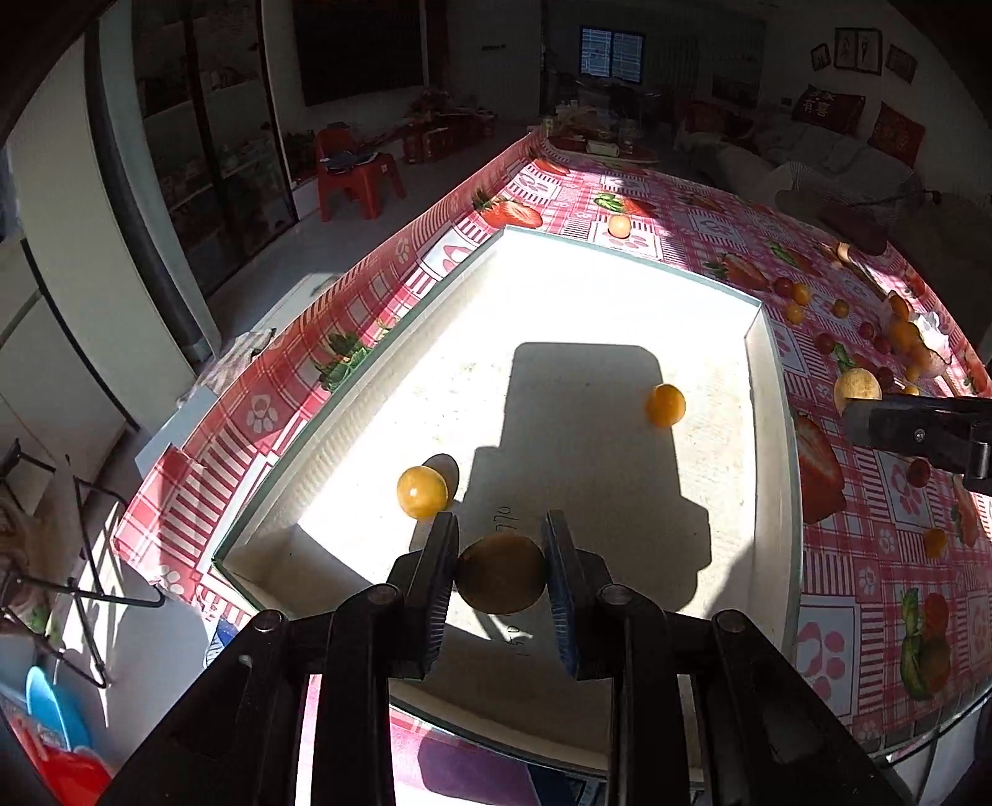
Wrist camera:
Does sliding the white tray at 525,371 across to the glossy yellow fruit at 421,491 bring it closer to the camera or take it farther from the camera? closer
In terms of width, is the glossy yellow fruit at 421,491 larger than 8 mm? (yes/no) Yes
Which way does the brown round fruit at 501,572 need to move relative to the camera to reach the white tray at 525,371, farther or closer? farther
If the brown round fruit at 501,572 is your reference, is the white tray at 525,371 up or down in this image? up
